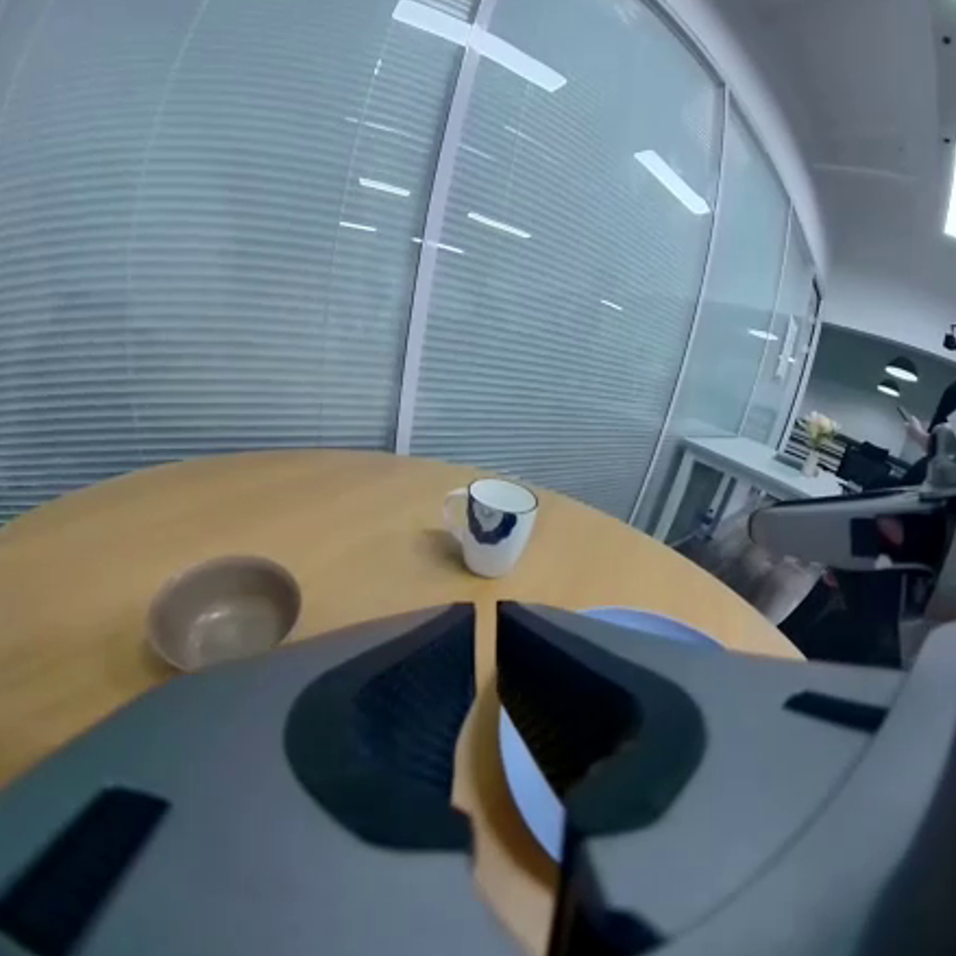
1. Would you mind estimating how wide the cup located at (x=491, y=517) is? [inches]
3.6 in
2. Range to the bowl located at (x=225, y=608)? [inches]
8.8 in
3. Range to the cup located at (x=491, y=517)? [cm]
32.4 cm
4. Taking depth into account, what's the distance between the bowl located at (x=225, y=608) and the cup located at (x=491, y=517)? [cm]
25.9 cm
